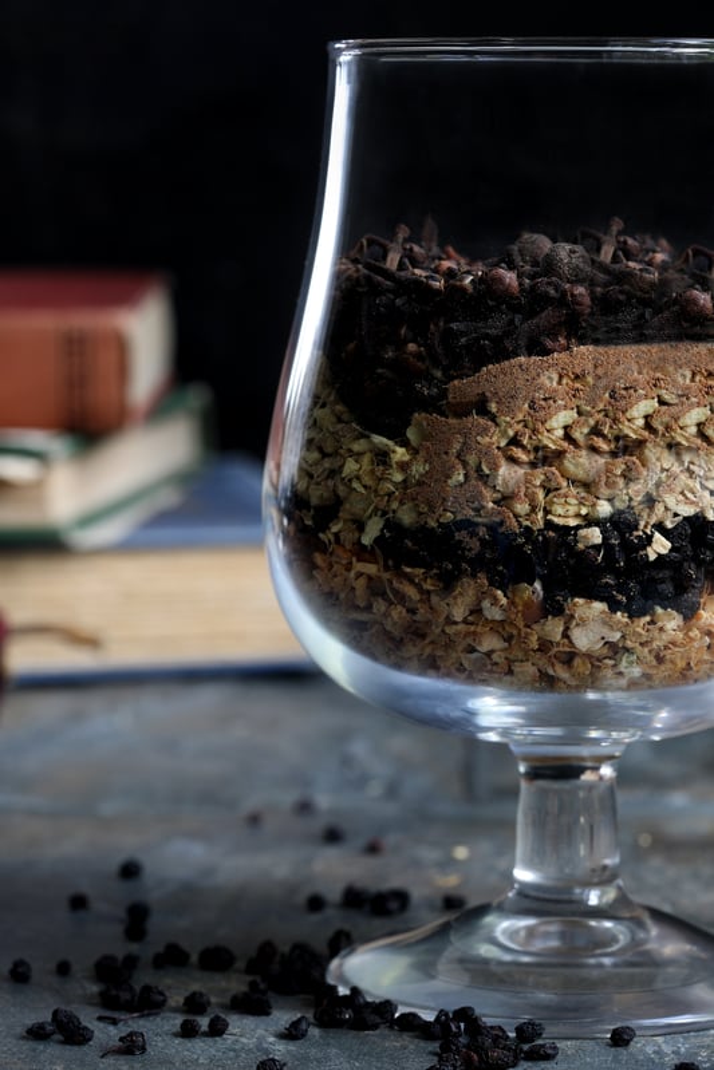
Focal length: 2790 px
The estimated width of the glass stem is 15 mm.
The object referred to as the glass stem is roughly 23 mm long.
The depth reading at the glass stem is 422 mm.
